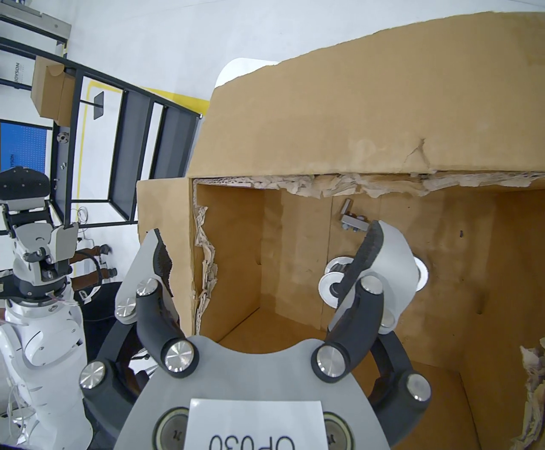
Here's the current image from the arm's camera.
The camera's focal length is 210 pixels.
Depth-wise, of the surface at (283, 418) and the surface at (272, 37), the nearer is the surface at (283, 418).
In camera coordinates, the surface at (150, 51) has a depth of 60 inches.
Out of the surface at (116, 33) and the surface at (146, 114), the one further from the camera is the surface at (116, 33).
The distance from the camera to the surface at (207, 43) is 49 inches.
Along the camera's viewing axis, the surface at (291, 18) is 37 inches out.
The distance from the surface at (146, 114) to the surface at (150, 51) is 36 inches.
